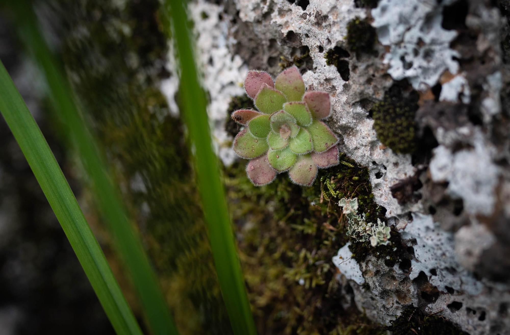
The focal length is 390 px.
When the green succulent leaf at <249, 145> and the moss clump on rock at <396, 119> are compared by distance to the camera, the closer is the moss clump on rock.
The segment joining the pale grey lichen at <362, 224> and the pink-tipped succulent leaf at <290, 84> has a length of 6.9 centimetres.
Between the green succulent leaf at <249, 145> and the moss clump on rock at <396, 119>, the distance is 6.4 centimetres.
The distance of the spot at <329, 65> from the spot at <26, 135> is about 13.4 centimetres.
